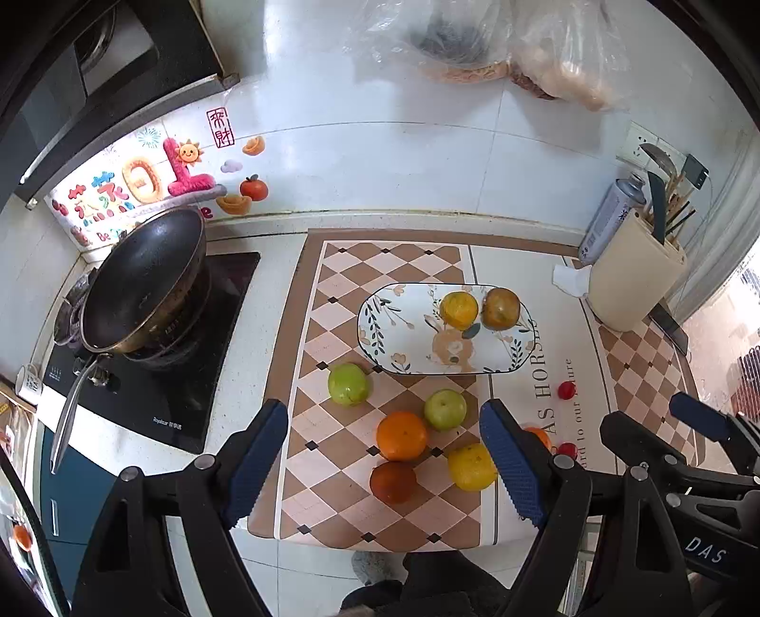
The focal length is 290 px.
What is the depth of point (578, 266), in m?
0.536
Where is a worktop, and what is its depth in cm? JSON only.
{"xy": [247, 380], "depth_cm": 41.5}
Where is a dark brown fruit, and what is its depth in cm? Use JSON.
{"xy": [393, 482], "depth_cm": 29.7}
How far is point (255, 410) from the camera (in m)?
0.389
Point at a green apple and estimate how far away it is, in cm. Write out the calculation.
Position in the image: (445, 409)
Endpoints: (423, 409), (467, 409)
Span in the image = 467 - 423 = 44 px
True span: about 5.5 cm
Distance = focal length * true span / span in the image = 290 * 5.5 / 44 = 36.2 cm
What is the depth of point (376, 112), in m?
0.376
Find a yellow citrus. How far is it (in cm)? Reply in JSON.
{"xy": [471, 466], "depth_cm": 29.5}
